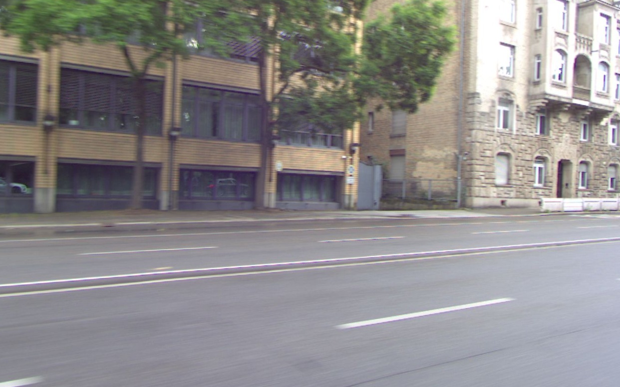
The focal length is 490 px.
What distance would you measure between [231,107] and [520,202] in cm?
2007

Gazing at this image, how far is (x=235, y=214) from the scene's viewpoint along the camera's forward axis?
1871cm

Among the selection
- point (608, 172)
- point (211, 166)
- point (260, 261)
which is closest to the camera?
point (260, 261)

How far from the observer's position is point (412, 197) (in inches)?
1324

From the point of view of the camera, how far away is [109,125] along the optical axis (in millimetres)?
23121

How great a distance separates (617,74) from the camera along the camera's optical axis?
40.7 m

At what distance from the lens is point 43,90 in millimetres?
21130

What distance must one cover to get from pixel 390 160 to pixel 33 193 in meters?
24.2

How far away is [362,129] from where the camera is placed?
39.0m

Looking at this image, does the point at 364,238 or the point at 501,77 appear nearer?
the point at 364,238

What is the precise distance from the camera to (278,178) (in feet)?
97.0

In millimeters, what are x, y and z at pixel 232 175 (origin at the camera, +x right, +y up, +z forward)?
(-4502, 1007, 28052)

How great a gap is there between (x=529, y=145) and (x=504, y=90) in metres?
4.25

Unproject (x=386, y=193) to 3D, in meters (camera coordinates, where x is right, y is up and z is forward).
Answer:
(5.48, 0.03, 36.70)

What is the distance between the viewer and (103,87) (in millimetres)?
23136

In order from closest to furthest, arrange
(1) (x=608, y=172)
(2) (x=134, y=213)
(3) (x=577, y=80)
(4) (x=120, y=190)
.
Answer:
1. (2) (x=134, y=213)
2. (4) (x=120, y=190)
3. (3) (x=577, y=80)
4. (1) (x=608, y=172)

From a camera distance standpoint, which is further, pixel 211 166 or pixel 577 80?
pixel 577 80

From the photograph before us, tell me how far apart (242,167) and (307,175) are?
4780 millimetres

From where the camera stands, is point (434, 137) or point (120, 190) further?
point (434, 137)

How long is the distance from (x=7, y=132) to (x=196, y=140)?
351 inches

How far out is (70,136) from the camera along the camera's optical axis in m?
21.9

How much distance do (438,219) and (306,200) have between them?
1129 cm

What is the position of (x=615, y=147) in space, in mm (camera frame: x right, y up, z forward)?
(23571, 3458, 40789)
